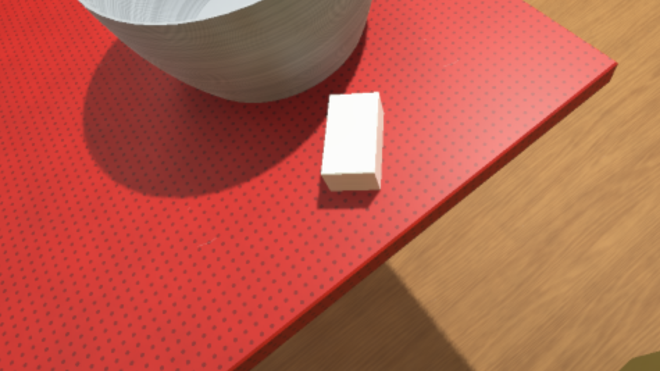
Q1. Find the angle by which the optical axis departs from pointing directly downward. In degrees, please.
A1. 29°

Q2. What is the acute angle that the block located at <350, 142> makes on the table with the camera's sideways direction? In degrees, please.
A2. 85°

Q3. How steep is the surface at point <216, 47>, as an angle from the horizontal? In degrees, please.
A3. 85°

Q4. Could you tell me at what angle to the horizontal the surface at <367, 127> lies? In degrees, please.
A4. 0°

